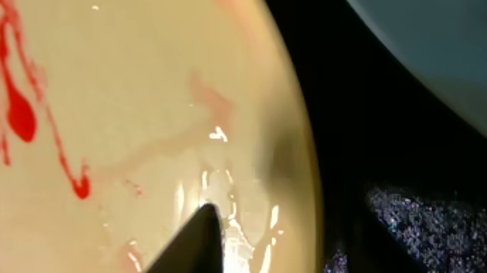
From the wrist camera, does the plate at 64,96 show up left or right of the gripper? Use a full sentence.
The side of the gripper that the plate at 64,96 is on is the left.
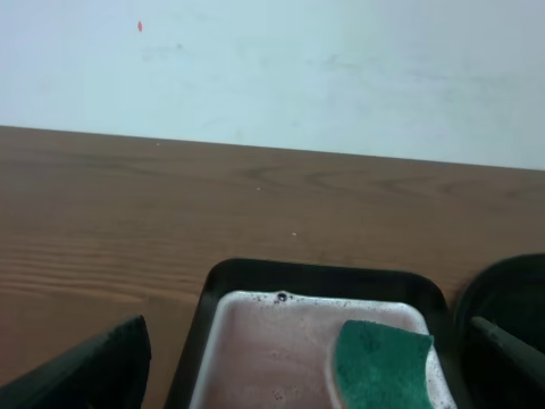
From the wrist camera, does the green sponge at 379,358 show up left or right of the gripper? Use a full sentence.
The side of the gripper that the green sponge at 379,358 is on is the right.
